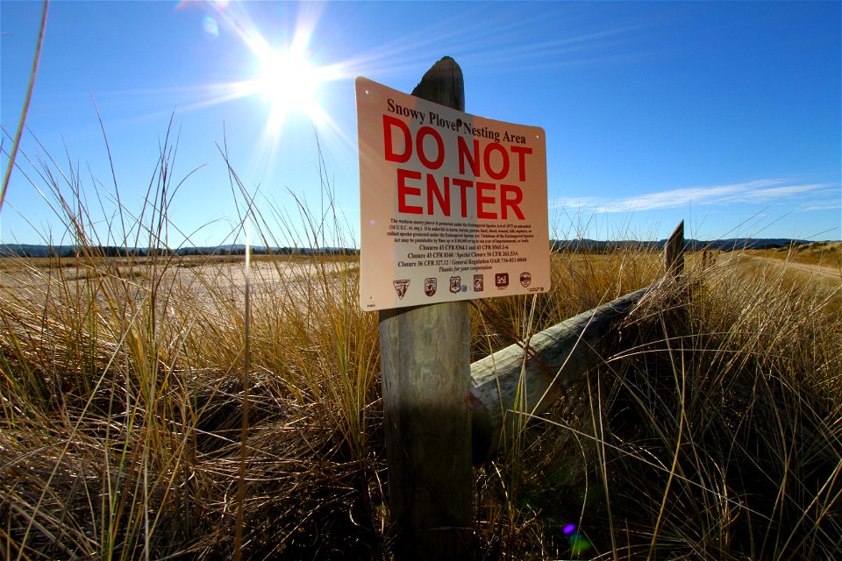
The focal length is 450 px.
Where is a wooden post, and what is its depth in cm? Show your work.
Location: (674, 252)
Opposite edges: (673, 277), (681, 220)
Size in the image = sqrt((681 - 673)^2 + (277 - 220)^2) = 58 px
Real size: about 42.1 cm
Depth = focal length * real size / size in the image = 450 * 42.1 / 58 = 326.6 cm
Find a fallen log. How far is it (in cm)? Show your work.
Location: (538, 372)
Opposite edges: (472, 427), (654, 285)
Size in the image = sqrt((654 - 472)^2 + (427 - 285)^2) = 231 px
Real size: about 84.9 cm
Depth = focal length * real size / size in the image = 450 * 84.9 / 231 = 165.4 cm
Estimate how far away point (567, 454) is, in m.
1.906
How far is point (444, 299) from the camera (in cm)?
129.8
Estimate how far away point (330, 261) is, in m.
2.271
